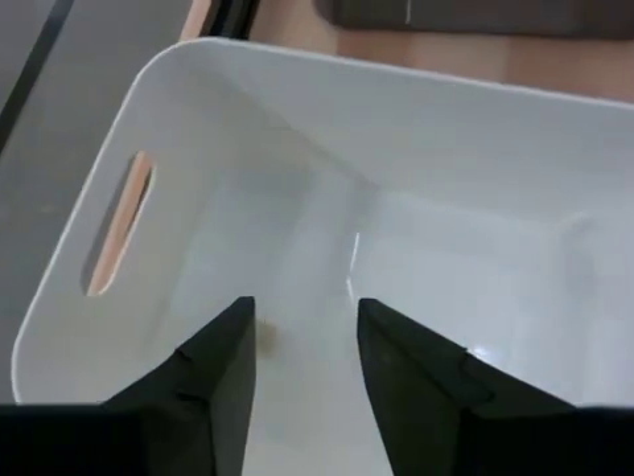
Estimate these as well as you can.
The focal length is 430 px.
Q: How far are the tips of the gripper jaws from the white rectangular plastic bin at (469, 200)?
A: About 116 millimetres.
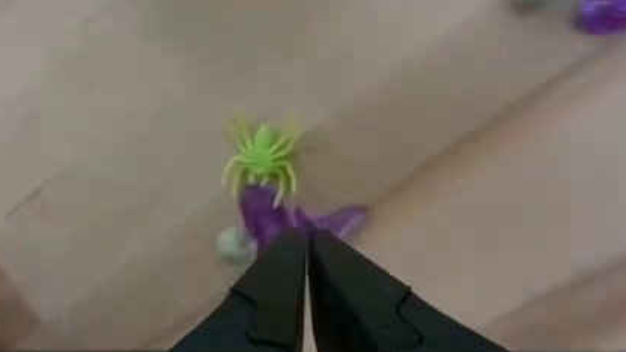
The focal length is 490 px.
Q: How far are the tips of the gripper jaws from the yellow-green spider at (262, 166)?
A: About 64 millimetres.
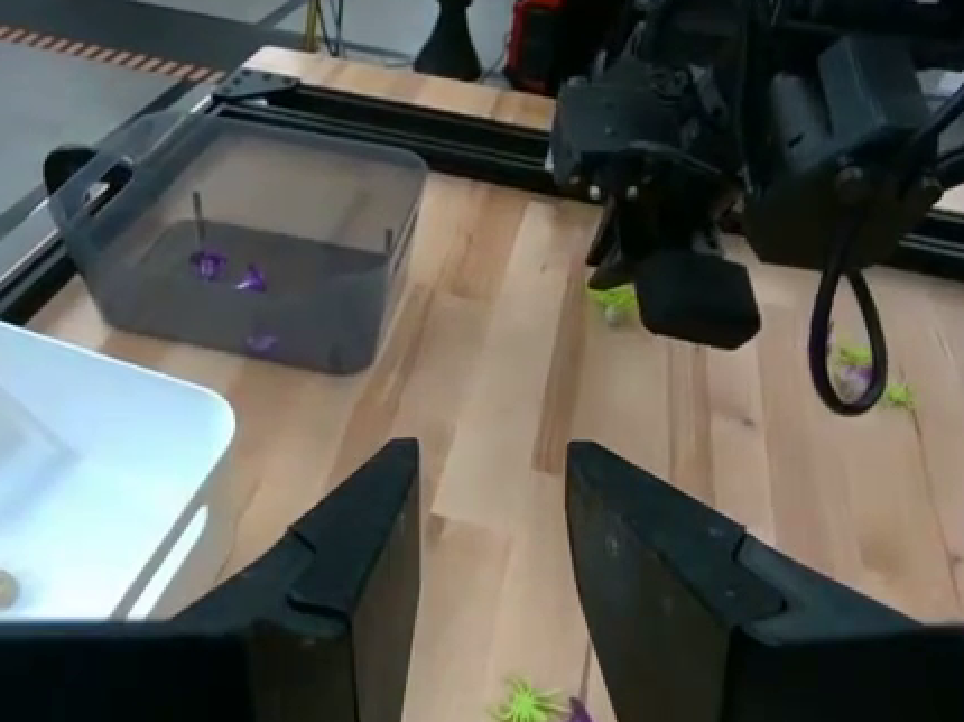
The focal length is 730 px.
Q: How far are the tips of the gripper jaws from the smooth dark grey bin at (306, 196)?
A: About 435 millimetres.
